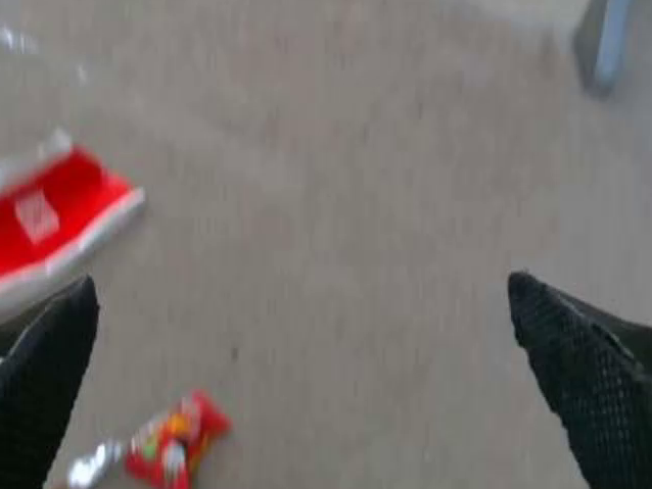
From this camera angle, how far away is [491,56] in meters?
0.776

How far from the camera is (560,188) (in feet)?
2.052

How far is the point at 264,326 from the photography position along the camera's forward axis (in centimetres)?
42.4

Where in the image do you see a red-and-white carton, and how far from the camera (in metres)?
(44, 226), 0.411 metres

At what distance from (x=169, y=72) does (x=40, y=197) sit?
23.4 cm

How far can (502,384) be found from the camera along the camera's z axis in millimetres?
444

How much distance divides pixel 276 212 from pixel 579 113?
0.472 meters

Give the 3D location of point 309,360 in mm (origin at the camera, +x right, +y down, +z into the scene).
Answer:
(-15, 74, 415)

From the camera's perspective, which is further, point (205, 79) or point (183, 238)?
point (205, 79)

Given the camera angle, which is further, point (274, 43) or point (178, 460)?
point (274, 43)

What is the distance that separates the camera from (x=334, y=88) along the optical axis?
65.1 cm

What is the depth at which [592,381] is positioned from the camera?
10.0cm

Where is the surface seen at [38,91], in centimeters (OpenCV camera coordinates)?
(-32.8, -13.2, 53.6)

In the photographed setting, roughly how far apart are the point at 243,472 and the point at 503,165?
1.427ft

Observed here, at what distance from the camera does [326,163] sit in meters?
0.565

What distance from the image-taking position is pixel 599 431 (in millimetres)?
98

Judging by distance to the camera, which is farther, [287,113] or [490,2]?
[490,2]

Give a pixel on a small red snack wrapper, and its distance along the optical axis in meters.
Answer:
(174, 442), 0.339 meters

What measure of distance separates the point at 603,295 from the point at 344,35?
41.9 cm
